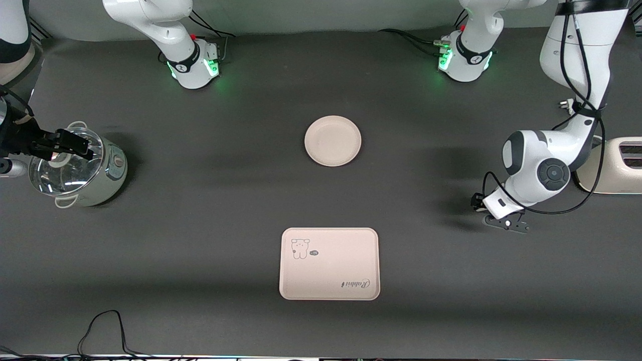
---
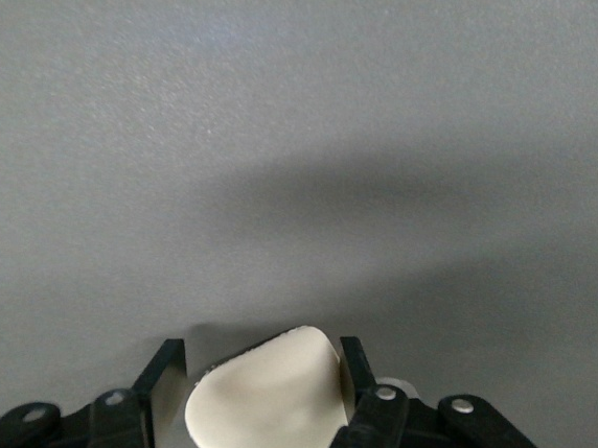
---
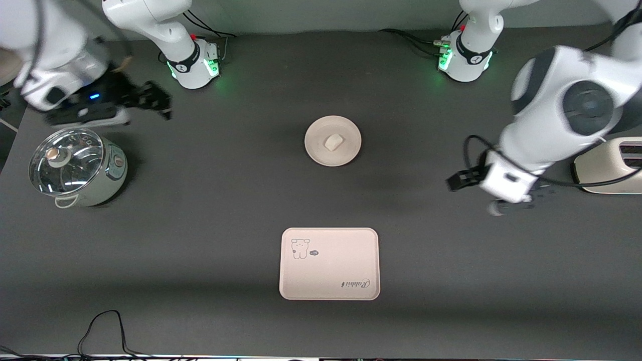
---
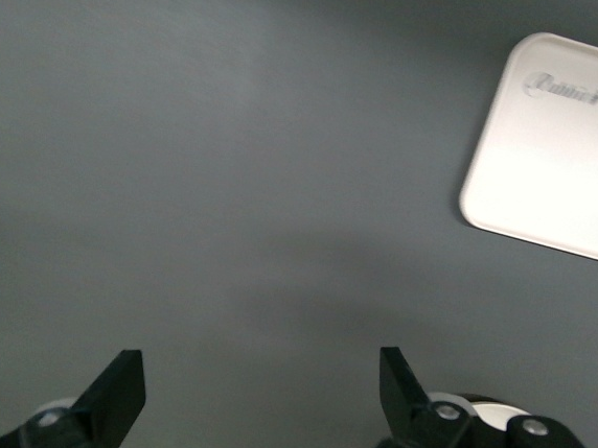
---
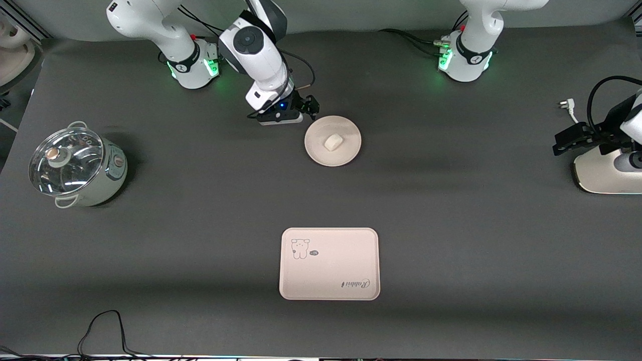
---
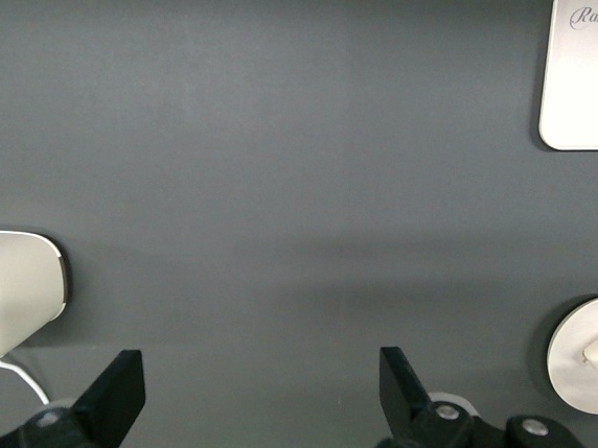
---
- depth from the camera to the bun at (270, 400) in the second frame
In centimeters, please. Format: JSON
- {"estimate_cm": 13.8}
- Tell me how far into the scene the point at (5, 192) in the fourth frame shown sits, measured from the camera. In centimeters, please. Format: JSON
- {"estimate_cm": 47.0}
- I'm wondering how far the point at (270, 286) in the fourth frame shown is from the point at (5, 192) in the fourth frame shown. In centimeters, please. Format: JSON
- {"estimate_cm": 33.6}
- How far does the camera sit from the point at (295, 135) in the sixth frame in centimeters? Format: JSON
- {"estimate_cm": 55.9}
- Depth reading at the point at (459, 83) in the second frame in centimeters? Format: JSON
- {"estimate_cm": 15.3}
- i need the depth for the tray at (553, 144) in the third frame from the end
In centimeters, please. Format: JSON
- {"estimate_cm": 47.5}
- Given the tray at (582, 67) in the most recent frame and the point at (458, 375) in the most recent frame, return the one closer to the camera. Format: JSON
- {"estimate": "tray at (582, 67) in the most recent frame"}
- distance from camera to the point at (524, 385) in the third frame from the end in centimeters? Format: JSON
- {"estimate_cm": 54.4}
